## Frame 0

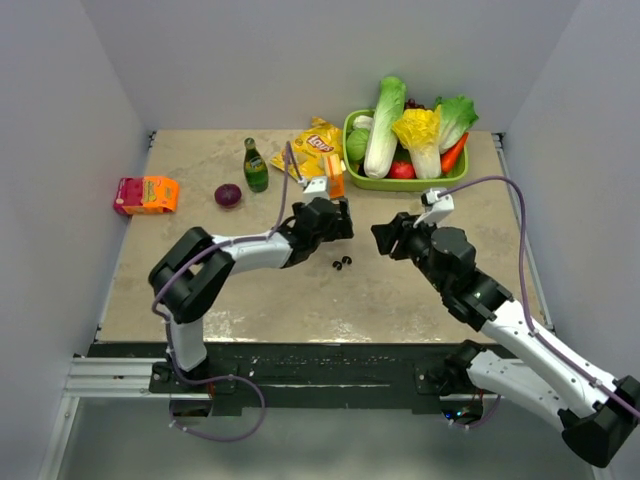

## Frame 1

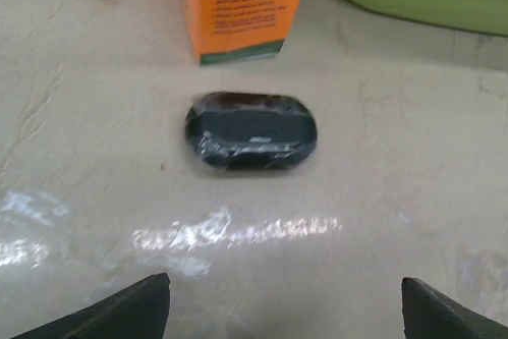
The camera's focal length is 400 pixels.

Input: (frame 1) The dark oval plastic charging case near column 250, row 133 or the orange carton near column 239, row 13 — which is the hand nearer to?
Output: dark oval plastic charging case
